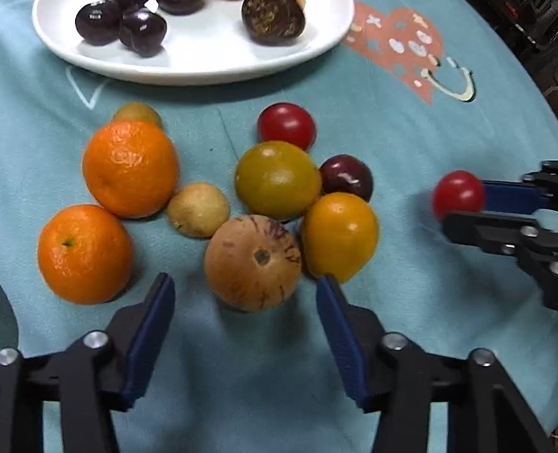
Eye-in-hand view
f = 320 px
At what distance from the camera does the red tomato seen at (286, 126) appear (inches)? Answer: 6.2
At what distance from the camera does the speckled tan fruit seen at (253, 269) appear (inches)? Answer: 4.8
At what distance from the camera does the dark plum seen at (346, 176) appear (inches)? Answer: 6.3
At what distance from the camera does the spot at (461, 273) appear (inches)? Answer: 7.2
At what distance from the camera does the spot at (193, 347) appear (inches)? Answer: 5.2
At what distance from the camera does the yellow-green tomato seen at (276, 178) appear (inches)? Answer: 5.4
